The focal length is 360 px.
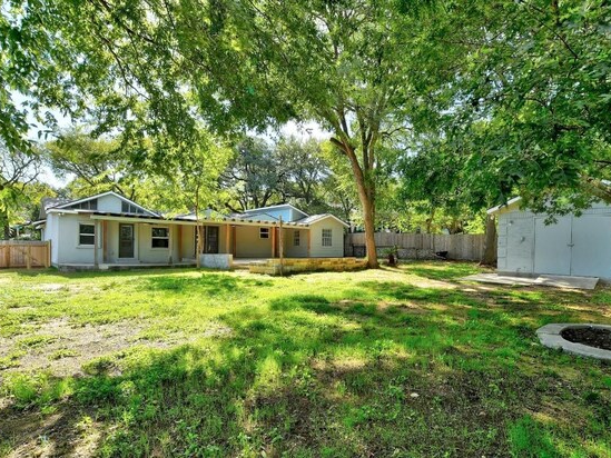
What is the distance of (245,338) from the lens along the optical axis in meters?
4.86

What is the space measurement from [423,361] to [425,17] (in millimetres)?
4699

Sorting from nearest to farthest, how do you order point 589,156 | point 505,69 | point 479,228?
1. point 589,156
2. point 505,69
3. point 479,228

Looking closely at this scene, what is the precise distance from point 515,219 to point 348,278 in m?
6.45

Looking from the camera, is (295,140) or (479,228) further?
(295,140)

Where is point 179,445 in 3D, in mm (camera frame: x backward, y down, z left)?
(-2456, 1439, 831)

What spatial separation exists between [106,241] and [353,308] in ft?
43.3

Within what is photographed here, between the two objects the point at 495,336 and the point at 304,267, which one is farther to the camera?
the point at 304,267

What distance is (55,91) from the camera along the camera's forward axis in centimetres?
517

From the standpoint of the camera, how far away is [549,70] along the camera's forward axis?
2.67 meters

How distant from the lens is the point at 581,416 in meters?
2.69

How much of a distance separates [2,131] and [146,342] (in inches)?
117

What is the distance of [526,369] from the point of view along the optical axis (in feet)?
12.0

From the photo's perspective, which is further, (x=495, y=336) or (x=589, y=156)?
(x=495, y=336)

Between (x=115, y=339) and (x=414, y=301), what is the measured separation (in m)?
5.61

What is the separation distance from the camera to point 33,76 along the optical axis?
4904mm

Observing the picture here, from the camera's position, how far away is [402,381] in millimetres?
3398

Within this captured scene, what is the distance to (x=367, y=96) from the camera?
1204cm

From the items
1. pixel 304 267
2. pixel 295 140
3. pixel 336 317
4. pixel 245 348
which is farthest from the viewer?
pixel 295 140

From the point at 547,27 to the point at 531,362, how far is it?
131 inches

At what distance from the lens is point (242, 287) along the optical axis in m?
9.53

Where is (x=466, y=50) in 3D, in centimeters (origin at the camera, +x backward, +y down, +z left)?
(-478, -241, -218)

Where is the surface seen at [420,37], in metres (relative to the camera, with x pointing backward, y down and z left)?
(-4.80, -2.58, -1.55)
